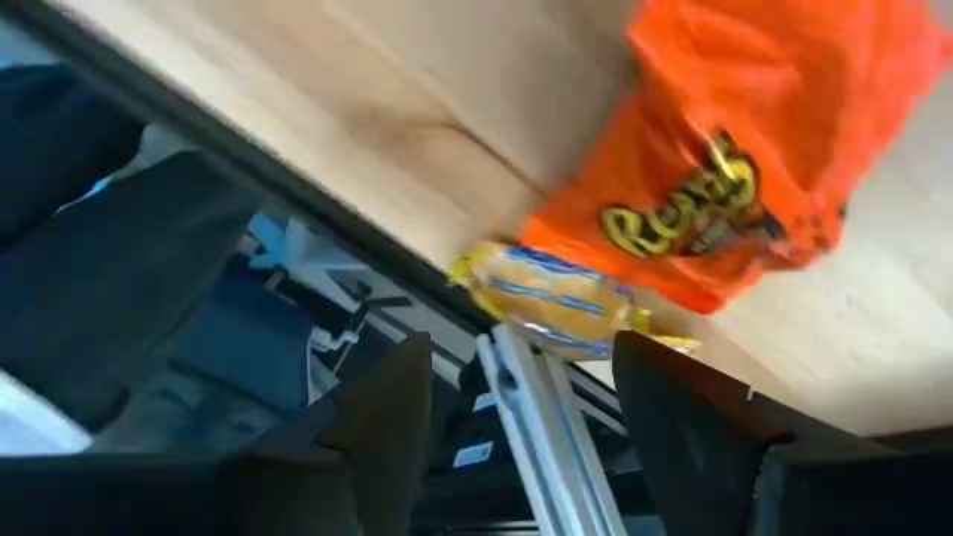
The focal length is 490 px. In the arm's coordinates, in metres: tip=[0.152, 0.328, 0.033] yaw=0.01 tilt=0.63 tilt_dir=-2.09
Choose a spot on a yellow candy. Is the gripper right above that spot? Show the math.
Yellow candy: at (559, 300)
Where the gripper would land: (566, 262)
Error right in the image ≈ 0.000 m
Error up in the image ≈ -0.014 m
Image right, in the arm's axes = (cos(yaw), sin(yaw)) = (cos(0.01), sin(0.01)) = (1.000, 0.010)
Image up, in the arm's axes = (-sin(yaw), cos(yaw)) = (-0.010, 1.000)
Move = error right × image right + error up × image up = 0.000 × (1.000, 0.010) + (-0.014) × (-0.010, 1.000) = (0.000, -0.014) m
Goal = tip + move = (0.152, 0.328) + (0.000, -0.014) = (0.152, 0.314) m
Length of the move = √(0.000² + (-0.014)²) = 0.014 m
Lined up (within 0.02 m)? 0.014 < 0.02, so yes
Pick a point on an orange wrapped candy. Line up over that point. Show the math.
Orange wrapped candy: at (745, 166)
Where the gripper would land: (566, 262)
Error right in the image ≈ 0.026 m
Error up in the image ≈ 0.047 m
Image right, in the arm's axes = (cos(yaw), sin(yaw)) = (cos(0.01), sin(0.01)) = (1.000, 0.010)
Image up, in the arm's axes = (-sin(yaw), cos(yaw)) = (-0.010, 1.000)
Move = error right × image right + error up × image up = 0.026 × (1.000, 0.010) + 0.047 × (-0.010, 1.000) = (0.026, 0.047) m
Goal = tip + move = (0.152, 0.328) + (0.026, 0.047) = (0.178, 0.375) m
Length of the move = √(0.026² + 0.047²) = 0.054 m
Lined up to begin with (within 0.02 m)? 0.054 ≥ 0.02, so no
